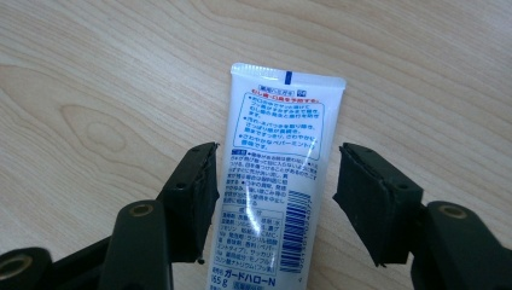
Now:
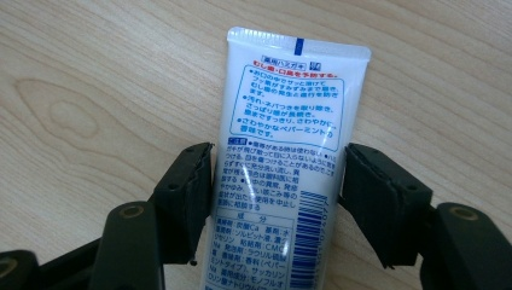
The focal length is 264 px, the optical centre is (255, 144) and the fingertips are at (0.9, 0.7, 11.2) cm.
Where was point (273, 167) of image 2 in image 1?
[267, 172]
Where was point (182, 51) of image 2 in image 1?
[195, 82]
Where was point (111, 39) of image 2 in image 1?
[138, 73]
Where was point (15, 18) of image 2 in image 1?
[64, 58]
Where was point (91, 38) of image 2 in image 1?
[122, 72]
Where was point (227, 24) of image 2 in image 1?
[231, 61]
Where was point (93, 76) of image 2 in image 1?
[123, 102]
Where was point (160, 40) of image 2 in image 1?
[177, 73]
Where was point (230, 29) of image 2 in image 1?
[233, 64]
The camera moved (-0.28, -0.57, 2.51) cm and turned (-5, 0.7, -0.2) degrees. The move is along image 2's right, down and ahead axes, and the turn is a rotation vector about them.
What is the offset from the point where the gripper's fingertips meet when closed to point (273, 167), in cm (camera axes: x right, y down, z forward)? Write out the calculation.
Same point in image 1: (267, 172)
Lens distortion: small
Without the rotation = (267, 172) rotated by (5, -0.7, 0.2) degrees = (264, 149)
Shift in y = 149 − 167 = -18 px
Pixels from centre = 149 − 144 = 5 px
Depth = (focal length × move down − pixels from centre × move ahead) ÷ shift = (264 × (-0.57) − 5 × 2.51) ÷ (-18) = (-150.48 − 12.55) ÷ (-18) = -163.03 ÷ (-18) = 9.1 cm
Right of the camera = (x − centre x) × depth ÷ focal length = (273 − 255) × 9.1 ÷ 264 = 0.6 cm
Down from the camera = (y − centre y) × depth ÷ focal length = (167 − 144) × 9.1 ÷ 264 = 0.8 cm
Offset = (right, down, depth) − fingertips = (0.6, 0.8, 9.1) − (0.9, 0.7, 11.2) = (-0.3, 0.1, -2.1) cm
Is that point where the fingertips would close? yes
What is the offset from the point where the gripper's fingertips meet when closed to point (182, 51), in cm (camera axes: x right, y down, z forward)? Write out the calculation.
Same point in image 1: (195, 82)
Lens distortion: small
Without the rotation = (195, 82) rotated by (5, -0.7, 0.2) degrees = (190, 57)
Shift in x = 190 − 182 = 8 px, too small to triangulate
Estimated depth ≈ 11.9 cm
Right of the camera = (x − centre x) × depth ÷ focal length = (182 − 255) × 11.9 ÷ 264 = -3.3 cm
Down from the camera = (y − centre y) × depth ÷ focal length = (51 − 144) × 11.9 ÷ 264 = -4.2 cm
Offset = (right, down, depth) − fingertips = (-3.3, -4.2, 11.9) − (0.9, 0.7, 11.2) = (-4.2, -4.9, 0.7) cm
Is that point where the fingertips would close? no
